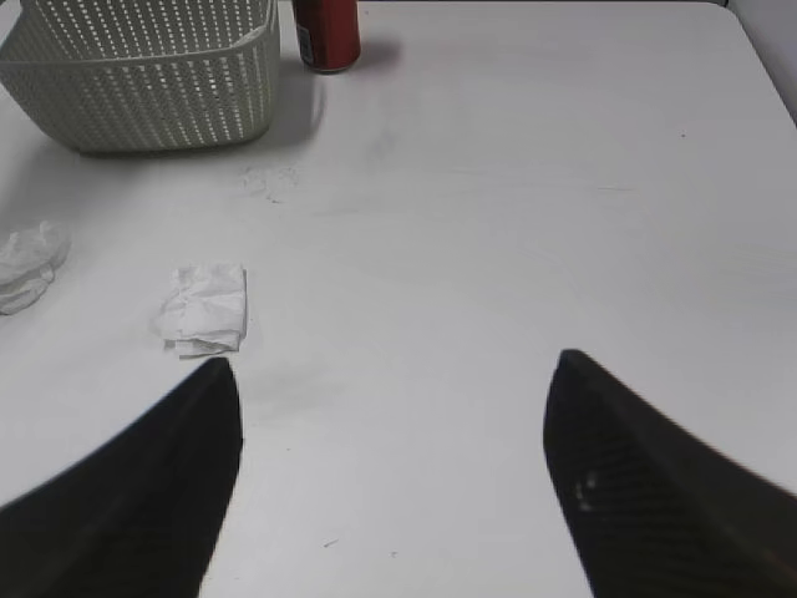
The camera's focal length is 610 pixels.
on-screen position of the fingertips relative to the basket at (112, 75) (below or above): Below.
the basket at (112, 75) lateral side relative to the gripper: Left.
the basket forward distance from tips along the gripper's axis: 34 centimeters.
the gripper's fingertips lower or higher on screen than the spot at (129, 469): Higher.
